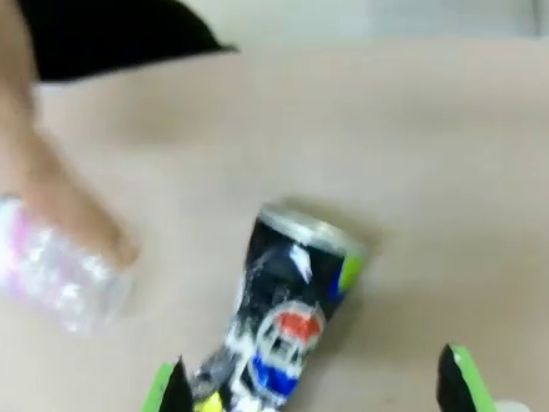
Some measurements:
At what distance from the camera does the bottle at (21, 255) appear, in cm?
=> Estimated at 20.4 cm.
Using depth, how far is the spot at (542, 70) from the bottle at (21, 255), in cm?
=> 27.4 cm
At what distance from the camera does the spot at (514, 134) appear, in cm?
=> 19.7 cm from the camera.
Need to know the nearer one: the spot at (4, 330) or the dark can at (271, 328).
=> It looks like the dark can at (271, 328) is nearer.
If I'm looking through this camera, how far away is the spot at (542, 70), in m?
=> 0.193 m, roughly.
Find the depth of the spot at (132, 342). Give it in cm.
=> That's 24.6 cm.
